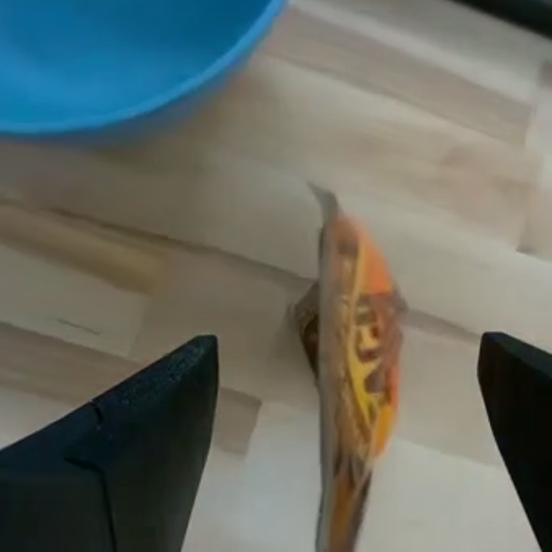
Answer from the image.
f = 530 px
1. Q: fingertip offset to the blue bowl at pixel (38, 38) in gripper frame in cm? Roughly is fine.
11cm left, 7cm up, 12cm forward
2. Say whether the orange snack packet at pixel (355, 348) is less than 2cm from the pincer tips.
Yes
